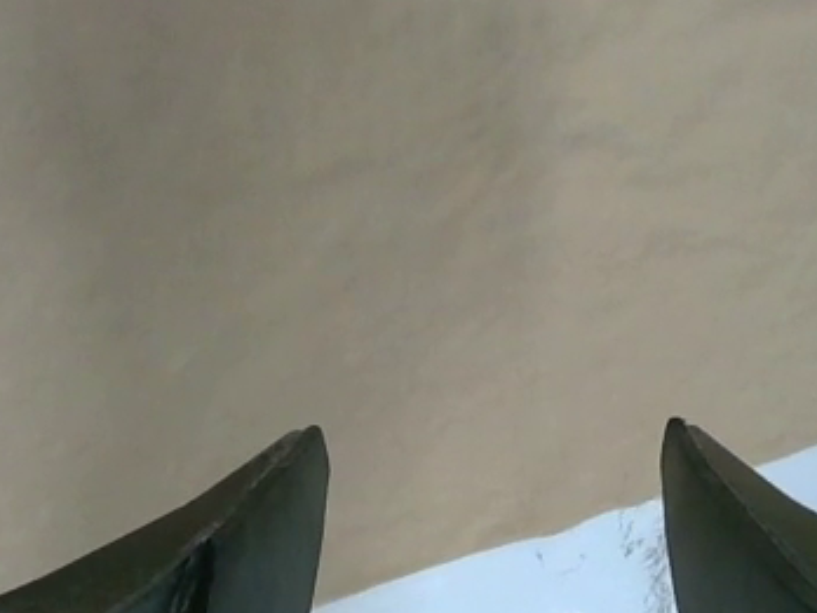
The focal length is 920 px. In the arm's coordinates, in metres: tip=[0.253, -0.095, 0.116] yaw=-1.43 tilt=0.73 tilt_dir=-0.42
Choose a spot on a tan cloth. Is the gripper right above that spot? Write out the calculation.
Tan cloth: at (473, 120)
Going straight down, the gripper lands at: (318, 305)
Gap right in the picture: about 0.044 m
Gap up in the picture: about 0.046 m
Picture right, in the arm's axes = (cos(yaw), sin(yaw)) = (cos(-1.43), sin(-1.43)) = (0.140, -0.990)
Picture up, in the arm's axes = (-sin(yaw), cos(yaw)) = (0.990, 0.140)
Move = gap right * picture right + gap up * picture up = 0.044 * (0.140, -0.990) + 0.046 * (0.990, 0.140) = (0.052, -0.037) m
Target = tip + move = (0.253, -0.095) + (0.052, -0.037) = (0.305, -0.132) m
Length of the move = sqrt(0.052^2 + (-0.037)^2) = 0.064 m
Lined up (within 0.02 m)? 0.064 >= 0.02, so no
